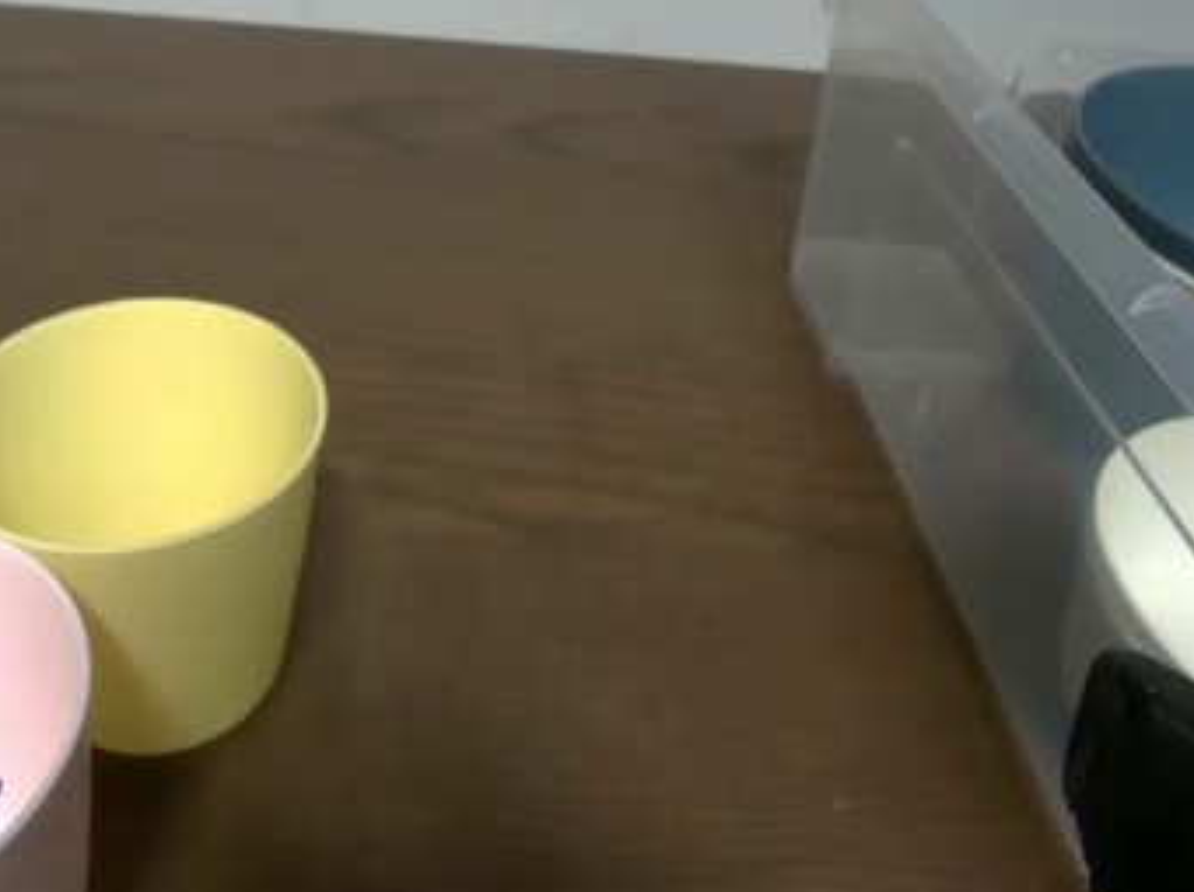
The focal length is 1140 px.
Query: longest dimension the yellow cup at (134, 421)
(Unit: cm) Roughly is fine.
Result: 9
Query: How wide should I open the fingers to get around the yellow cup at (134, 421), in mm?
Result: 63
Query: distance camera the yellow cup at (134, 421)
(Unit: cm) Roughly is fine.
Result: 27
